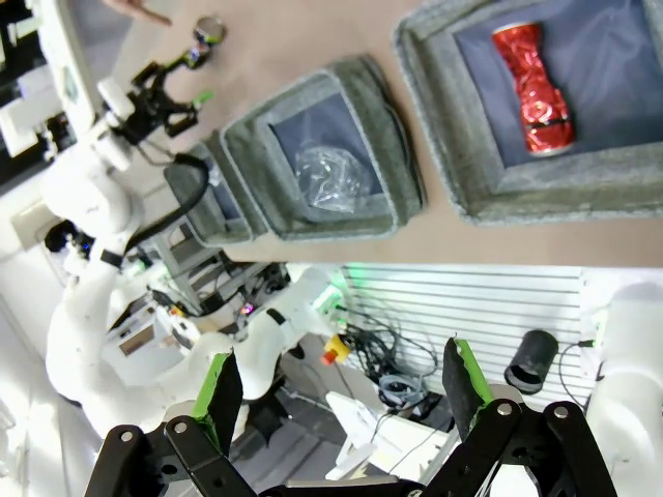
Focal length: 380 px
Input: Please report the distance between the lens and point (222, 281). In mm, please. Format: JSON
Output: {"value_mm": 2606}
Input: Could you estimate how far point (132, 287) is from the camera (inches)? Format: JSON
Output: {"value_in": 95.1}
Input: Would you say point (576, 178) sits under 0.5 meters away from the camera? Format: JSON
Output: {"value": true}
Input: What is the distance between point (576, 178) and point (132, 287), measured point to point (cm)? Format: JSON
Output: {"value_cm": 267.2}
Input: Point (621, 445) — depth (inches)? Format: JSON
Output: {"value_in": 11.5}
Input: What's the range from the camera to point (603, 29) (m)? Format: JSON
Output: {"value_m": 0.228}
